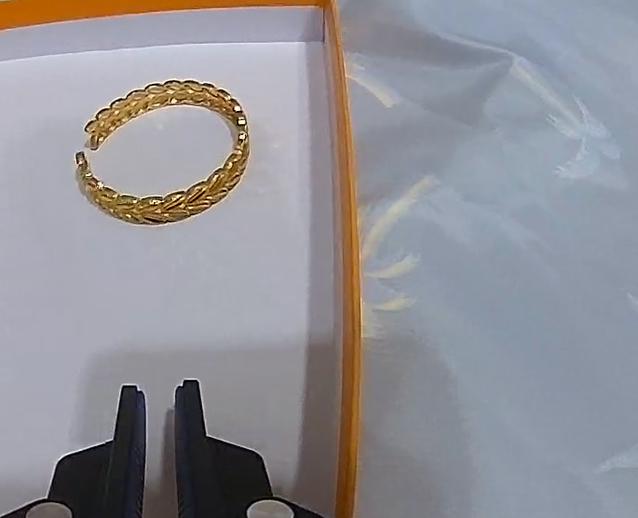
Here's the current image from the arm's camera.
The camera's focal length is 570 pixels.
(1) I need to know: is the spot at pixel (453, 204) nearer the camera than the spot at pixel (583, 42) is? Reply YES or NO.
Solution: YES
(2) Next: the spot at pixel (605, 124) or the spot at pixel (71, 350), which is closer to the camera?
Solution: the spot at pixel (71, 350)
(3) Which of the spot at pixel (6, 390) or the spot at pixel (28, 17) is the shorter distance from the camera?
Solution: the spot at pixel (6, 390)
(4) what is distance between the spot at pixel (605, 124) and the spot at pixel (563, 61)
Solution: 1.2 in
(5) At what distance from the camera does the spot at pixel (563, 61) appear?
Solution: 7.9 in
